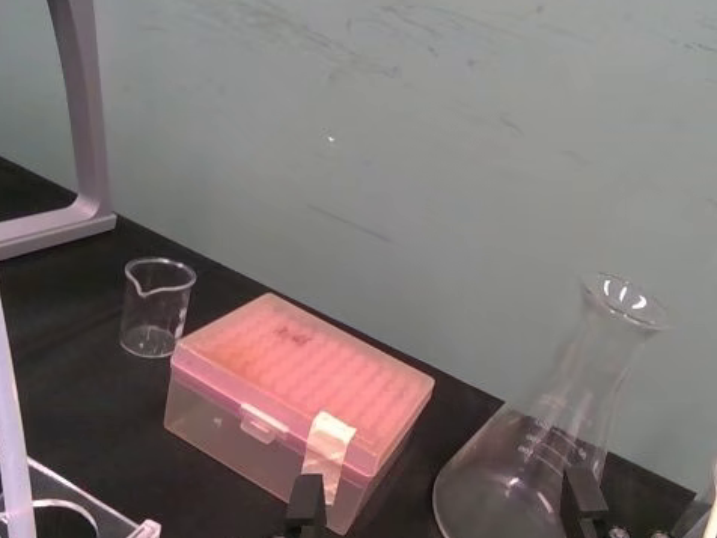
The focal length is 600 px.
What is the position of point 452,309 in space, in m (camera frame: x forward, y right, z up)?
(0.701, 0.113, -0.049)

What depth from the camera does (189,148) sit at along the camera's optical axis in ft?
2.60

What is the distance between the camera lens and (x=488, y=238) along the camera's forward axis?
65.9cm

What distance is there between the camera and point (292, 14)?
680mm

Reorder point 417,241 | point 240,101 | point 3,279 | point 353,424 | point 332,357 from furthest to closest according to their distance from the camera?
point 240,101 > point 417,241 > point 3,279 > point 332,357 > point 353,424

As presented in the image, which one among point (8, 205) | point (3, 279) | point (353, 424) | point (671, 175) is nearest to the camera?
point (353, 424)

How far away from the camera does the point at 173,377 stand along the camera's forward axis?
0.30 m

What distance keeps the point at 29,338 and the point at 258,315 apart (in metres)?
0.14

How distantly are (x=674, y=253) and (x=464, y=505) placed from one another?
0.41 m

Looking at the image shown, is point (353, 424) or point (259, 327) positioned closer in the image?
point (353, 424)

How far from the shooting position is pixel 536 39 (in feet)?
1.91

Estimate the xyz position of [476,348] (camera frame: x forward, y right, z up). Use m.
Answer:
(0.702, 0.142, -0.096)

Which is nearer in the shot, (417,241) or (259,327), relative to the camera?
(259,327)

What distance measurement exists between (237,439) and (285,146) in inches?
19.50

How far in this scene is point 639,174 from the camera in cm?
57.4

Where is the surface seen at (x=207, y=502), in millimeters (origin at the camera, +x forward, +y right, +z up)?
(287, -72, -112)

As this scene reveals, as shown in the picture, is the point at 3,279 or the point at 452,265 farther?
the point at 452,265

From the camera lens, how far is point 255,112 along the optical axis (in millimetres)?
736

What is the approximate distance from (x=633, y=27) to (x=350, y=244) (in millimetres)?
385

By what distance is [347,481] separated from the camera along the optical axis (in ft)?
0.89

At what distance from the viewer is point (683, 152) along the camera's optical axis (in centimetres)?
55.2

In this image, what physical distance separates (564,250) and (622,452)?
25.1 cm

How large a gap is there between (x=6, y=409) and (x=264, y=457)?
14.0 centimetres
